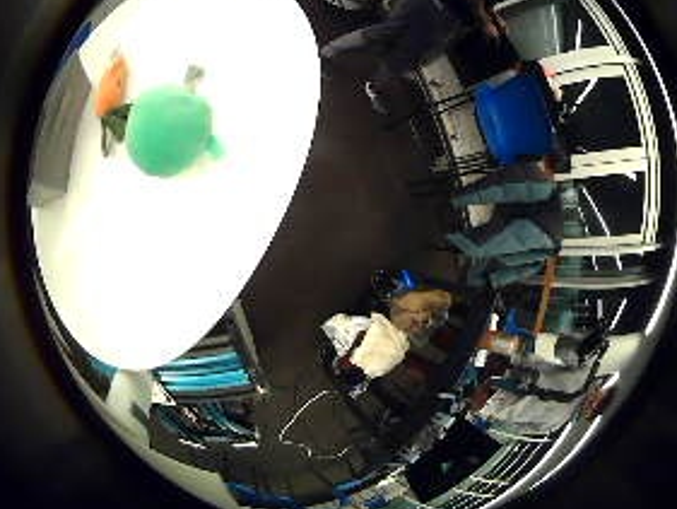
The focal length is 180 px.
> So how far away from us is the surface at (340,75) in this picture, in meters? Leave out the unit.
0.947
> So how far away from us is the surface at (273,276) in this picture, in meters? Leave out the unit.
1.015
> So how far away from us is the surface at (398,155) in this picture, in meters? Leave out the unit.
1.303
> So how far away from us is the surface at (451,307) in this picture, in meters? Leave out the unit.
1.182
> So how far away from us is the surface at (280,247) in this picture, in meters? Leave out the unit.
1.005
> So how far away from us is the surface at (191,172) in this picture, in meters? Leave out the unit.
0.201
